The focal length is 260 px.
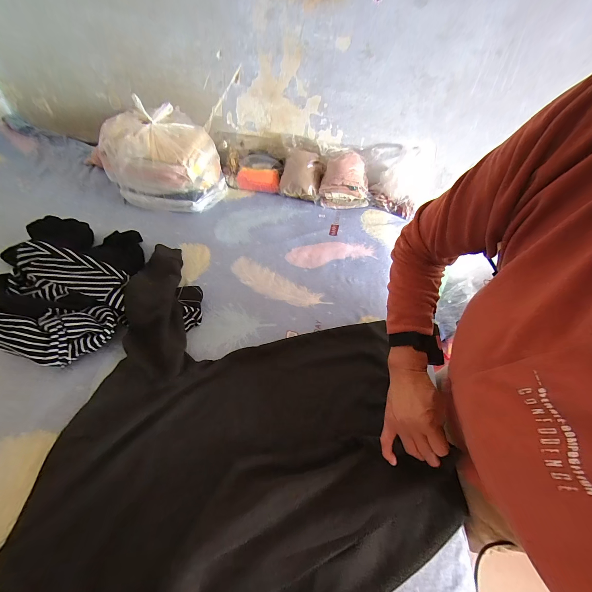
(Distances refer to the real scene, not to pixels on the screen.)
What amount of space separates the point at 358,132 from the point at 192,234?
0.75m

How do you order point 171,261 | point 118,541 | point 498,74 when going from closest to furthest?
point 118,541 < point 171,261 < point 498,74

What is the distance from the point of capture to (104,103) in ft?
3.74

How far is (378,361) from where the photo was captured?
0.58 meters

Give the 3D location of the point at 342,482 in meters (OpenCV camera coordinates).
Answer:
(0.074, 0.296, 0.406)

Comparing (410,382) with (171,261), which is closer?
(410,382)

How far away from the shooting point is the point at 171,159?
867 millimetres

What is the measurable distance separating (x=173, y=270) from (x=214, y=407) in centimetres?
41.3

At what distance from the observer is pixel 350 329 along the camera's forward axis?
62.2 cm

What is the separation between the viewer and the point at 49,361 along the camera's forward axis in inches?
19.26

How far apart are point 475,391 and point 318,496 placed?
0.28m

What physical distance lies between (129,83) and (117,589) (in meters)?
1.44

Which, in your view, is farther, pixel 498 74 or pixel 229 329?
pixel 498 74

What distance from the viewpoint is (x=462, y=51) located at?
0.81 m

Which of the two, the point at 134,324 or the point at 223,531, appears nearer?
the point at 223,531

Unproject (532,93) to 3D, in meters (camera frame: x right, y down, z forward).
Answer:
(0.787, -0.674, 0.853)

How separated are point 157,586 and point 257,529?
0.13m

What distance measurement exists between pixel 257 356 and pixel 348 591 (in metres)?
0.37

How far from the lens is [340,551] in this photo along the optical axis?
13.98 inches

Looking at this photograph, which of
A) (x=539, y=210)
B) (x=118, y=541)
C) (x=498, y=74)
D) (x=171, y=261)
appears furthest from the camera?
(x=498, y=74)

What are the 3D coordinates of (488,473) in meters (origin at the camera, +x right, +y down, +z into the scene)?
(0.190, 0.175, 0.252)

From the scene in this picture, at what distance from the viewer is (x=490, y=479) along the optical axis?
251mm

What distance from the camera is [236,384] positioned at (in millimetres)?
512
